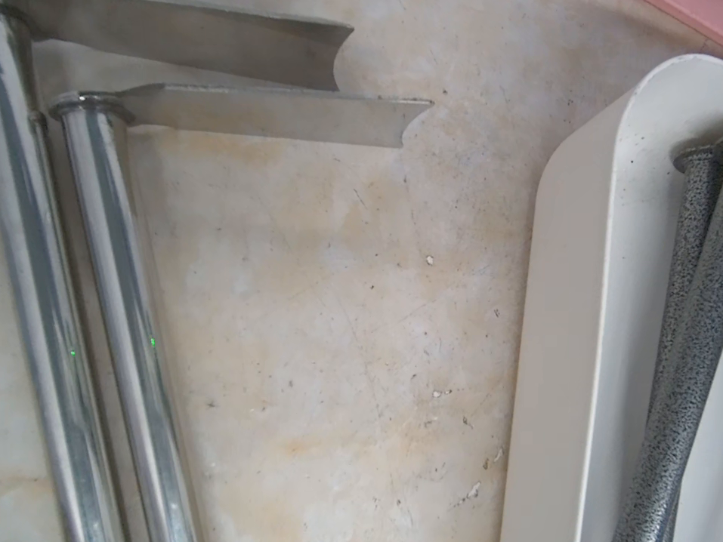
Q: At what distance from the camera does point (374, 428) appear, in inches? Use a full sentence.
A: In this image, the depth of point (374, 428) is roughly 9.7 in.
Q: Camera-to-point (141, 412) range, in inches? Use a full sentence.
A: The camera sees point (141, 412) at a depth of 7.9 in.
Q: Camera distance of point (158, 150), in inches? Use a full sentence.
A: Measured from the camera, point (158, 150) is 9.1 in away.
Q: From this vantage point, how far off is point (148, 43), in inches? Use a full sentence.
A: The range from the camera to point (148, 43) is 8.7 in.
